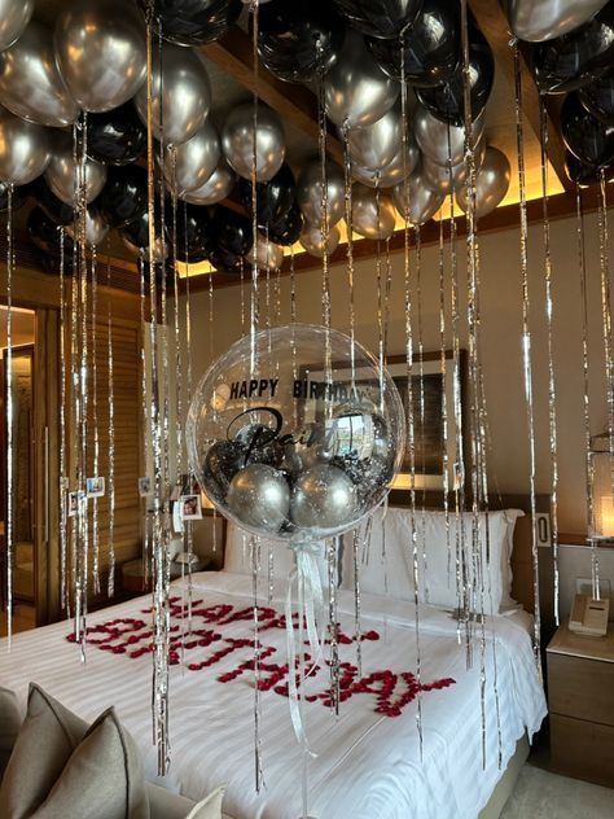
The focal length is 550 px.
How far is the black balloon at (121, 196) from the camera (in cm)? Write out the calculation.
Opposite edges: (119, 166), (119, 228)
Actual span ≈ 23.1 cm
Span in pixels = 228 - 166 = 62 px
Depth = focal length · actual span / span in pixels = 550 · 23.1 / 62 = 204.9 cm
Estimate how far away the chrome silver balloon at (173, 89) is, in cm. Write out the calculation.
Opposite edges: (172, 45), (173, 145)
Actual span ≈ 27.4 cm
Span in pixels = √((173 - 172)² + (145 - 45)²) = 100 px
Depth = focal length · actual span / span in pixels = 550 · 27.4 / 100 = 150.7 cm
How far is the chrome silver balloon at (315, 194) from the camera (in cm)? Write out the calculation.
Opposite edges: (317, 160), (317, 227)
Actual span ≈ 27.4 cm
Span in pixels = 227 - 160 = 67 px
Depth = focal length · actual span / span in pixels = 550 · 27.4 / 67 = 224.9 cm
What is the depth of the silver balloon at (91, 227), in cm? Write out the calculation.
Opposite edges: (72, 239), (100, 214)
Actual span ≈ 15.9 cm
Span in pixels = √((100 - 72)² + (239 - 214)²) = 38 px
Depth = focal length · actual span / span in pixels = 550 · 15.9 / 38 = 230.1 cm
